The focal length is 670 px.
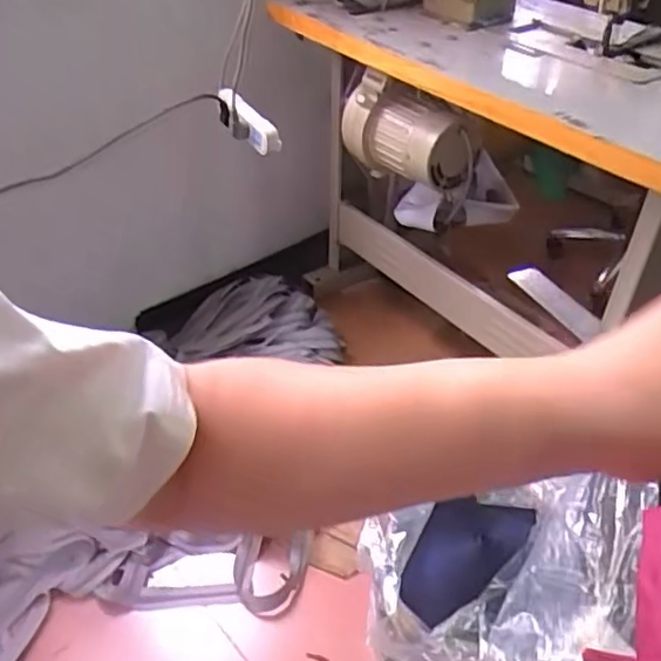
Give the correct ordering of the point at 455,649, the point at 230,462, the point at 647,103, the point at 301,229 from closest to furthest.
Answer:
1. the point at 230,462
2. the point at 455,649
3. the point at 647,103
4. the point at 301,229

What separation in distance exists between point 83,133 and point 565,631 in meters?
1.154

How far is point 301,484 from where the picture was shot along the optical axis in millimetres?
335

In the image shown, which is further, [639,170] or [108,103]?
[108,103]

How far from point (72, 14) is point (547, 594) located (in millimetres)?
1188

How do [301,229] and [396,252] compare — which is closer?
[396,252]

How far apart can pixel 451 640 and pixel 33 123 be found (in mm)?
1171

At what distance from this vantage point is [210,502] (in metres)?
0.362

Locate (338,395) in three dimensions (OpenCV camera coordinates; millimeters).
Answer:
(4, 32, 329)

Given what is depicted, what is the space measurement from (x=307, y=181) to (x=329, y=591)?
0.828 metres

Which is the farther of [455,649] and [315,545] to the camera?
[315,545]

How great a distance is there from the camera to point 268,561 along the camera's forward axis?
1.145 metres

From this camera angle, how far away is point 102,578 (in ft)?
3.626

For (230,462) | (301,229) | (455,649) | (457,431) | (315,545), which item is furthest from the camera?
(301,229)

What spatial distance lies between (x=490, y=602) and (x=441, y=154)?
69.3 cm

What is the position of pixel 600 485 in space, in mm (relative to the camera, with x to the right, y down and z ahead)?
(312, 179, 770)

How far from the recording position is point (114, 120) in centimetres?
125.2

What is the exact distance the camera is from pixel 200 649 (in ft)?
3.509

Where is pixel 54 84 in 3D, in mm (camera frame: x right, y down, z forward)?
(-517, -460, 1247)

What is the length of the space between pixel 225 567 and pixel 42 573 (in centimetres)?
29.8

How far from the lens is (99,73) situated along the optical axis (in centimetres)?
121.1

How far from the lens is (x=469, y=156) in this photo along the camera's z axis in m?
1.083

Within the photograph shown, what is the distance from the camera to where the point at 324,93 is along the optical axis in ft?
4.085
